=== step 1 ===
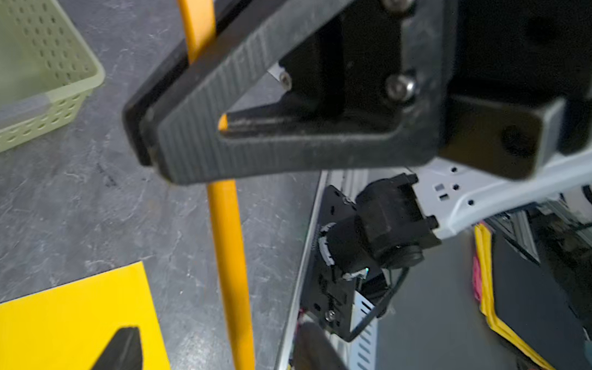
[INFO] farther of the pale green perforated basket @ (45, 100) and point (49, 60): point (49, 60)
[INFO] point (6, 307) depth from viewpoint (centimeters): 26
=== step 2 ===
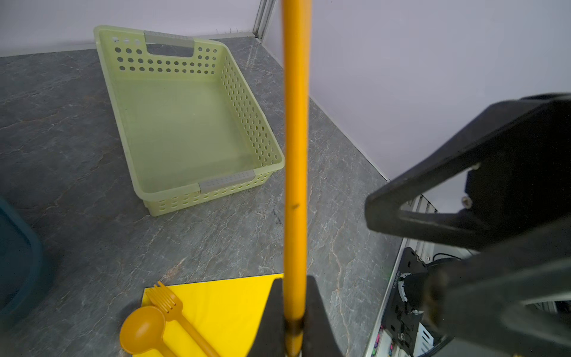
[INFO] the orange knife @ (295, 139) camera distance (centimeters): 4
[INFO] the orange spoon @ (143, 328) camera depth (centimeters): 22
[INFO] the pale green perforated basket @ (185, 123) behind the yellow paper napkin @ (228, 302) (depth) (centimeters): 10
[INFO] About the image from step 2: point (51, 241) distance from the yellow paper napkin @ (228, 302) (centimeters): 22
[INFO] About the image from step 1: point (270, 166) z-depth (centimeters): 9
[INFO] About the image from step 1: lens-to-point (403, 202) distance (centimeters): 44
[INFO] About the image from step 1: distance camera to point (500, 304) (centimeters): 73
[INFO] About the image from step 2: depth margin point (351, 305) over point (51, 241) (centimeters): 12
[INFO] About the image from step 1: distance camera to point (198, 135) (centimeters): 7
